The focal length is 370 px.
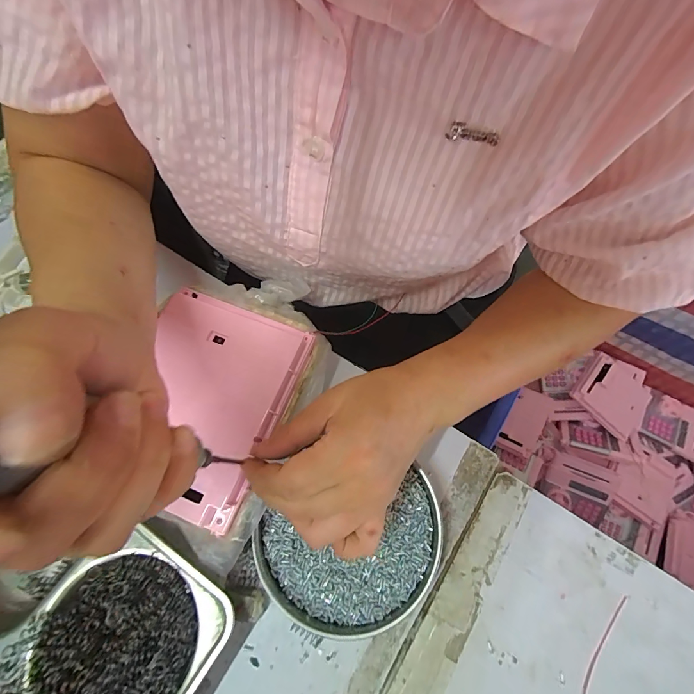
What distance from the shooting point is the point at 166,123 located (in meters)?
0.213

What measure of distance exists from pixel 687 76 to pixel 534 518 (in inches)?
10.84

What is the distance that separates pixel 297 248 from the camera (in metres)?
0.285

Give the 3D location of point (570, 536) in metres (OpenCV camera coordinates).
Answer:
(0.169, 0.144, 0.279)

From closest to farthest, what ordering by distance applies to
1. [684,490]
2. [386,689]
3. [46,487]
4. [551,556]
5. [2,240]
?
[46,487] < [386,689] < [551,556] < [2,240] < [684,490]

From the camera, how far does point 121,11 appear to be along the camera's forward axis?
0.588 ft

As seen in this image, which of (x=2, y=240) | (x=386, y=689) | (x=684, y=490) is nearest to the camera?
(x=386, y=689)

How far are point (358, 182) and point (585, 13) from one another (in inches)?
5.05

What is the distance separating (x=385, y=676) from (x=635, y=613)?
0.182 metres

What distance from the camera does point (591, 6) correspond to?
14.5 centimetres

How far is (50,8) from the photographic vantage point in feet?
0.607

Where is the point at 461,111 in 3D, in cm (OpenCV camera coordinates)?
(5.9, -12.2, 19.1)

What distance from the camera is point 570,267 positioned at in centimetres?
28.5

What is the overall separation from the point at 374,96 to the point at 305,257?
4.89 inches

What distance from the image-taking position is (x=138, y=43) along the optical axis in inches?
7.40

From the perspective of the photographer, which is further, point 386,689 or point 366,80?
point 386,689

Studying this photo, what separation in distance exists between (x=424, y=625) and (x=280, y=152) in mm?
335

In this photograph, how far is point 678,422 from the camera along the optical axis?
0.887m

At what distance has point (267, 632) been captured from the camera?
0.874 ft

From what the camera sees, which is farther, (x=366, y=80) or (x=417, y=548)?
(x=417, y=548)

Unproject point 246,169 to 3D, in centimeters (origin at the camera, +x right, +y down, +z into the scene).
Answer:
(-6.3, -11.1, 23.0)

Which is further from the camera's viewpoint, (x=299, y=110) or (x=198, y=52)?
(x=299, y=110)

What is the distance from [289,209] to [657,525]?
1.043m
